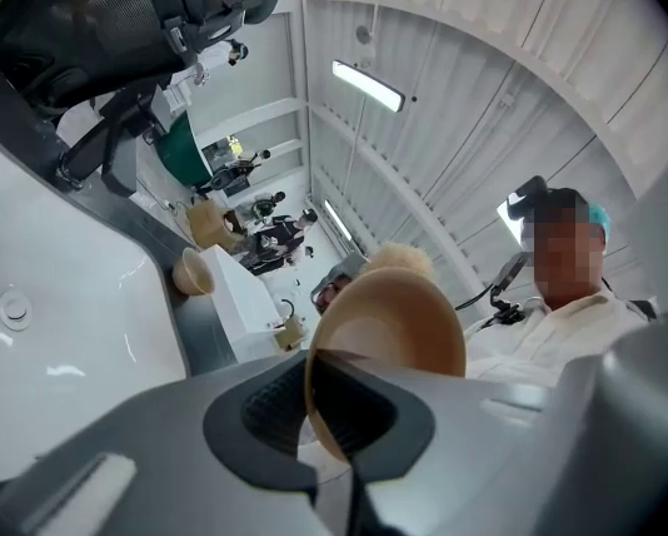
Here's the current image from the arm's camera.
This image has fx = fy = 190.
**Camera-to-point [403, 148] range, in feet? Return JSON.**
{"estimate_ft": 6.8}

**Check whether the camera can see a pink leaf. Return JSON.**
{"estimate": false}

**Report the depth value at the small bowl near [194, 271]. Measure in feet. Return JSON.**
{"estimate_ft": 1.2}

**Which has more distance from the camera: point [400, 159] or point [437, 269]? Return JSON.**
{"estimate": "point [437, 269]"}

